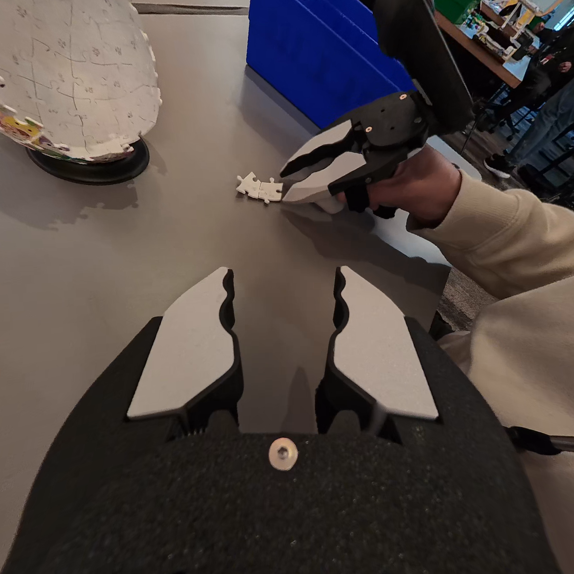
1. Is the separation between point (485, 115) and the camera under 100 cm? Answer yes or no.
No.
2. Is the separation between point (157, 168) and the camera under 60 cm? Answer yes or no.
Yes.
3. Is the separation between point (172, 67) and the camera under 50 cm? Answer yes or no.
Yes.
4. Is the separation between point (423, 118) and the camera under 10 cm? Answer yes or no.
No.
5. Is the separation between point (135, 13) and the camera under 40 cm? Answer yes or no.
Yes.
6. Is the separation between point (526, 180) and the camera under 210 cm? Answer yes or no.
No.
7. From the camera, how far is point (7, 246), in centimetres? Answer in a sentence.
In this image, the depth of point (7, 246) is roughly 16.8 cm.
